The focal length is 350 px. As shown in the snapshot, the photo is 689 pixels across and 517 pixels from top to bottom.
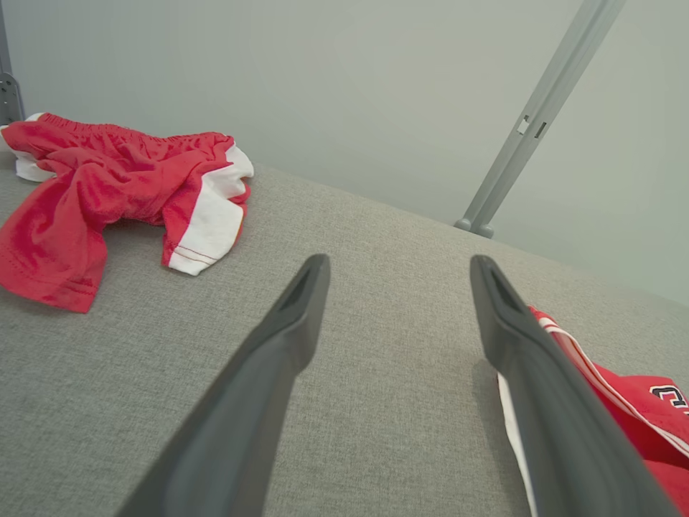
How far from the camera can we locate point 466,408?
0.249 m

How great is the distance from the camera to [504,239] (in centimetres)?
83.4

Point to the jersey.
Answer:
[655,424]

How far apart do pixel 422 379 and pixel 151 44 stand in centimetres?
73.8

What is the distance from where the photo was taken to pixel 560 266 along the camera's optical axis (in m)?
0.491

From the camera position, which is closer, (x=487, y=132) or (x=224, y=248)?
(x=224, y=248)

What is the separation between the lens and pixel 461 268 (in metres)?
0.385

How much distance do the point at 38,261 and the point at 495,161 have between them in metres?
0.734

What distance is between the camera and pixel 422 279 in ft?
1.137

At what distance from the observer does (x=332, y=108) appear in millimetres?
686

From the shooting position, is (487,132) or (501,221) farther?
(501,221)

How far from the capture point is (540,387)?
65 millimetres

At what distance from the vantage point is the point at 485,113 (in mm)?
660

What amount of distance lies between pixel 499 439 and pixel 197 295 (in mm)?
237

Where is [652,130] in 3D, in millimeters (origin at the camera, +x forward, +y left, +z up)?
(640, -641, 268)

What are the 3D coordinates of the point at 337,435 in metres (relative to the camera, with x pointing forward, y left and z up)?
(0.216, 0.004, -0.106)

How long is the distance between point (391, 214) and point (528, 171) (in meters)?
0.460

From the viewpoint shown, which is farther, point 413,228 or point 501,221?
point 501,221
